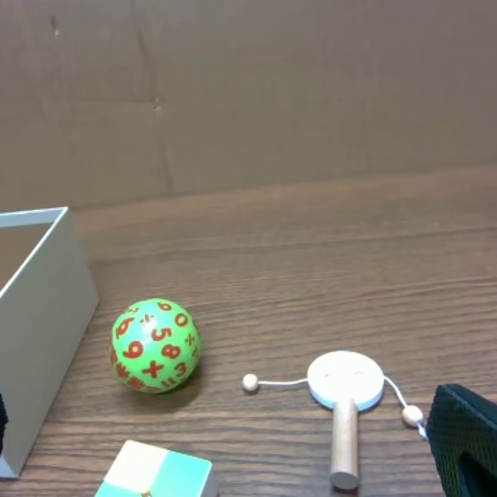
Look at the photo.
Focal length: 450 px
After mirroring the image left-to-right, is the green numbered ball on the right or left side?
Answer: right
On which side should I place a label so it sits over the green numbered ball, left or right?
Answer: left
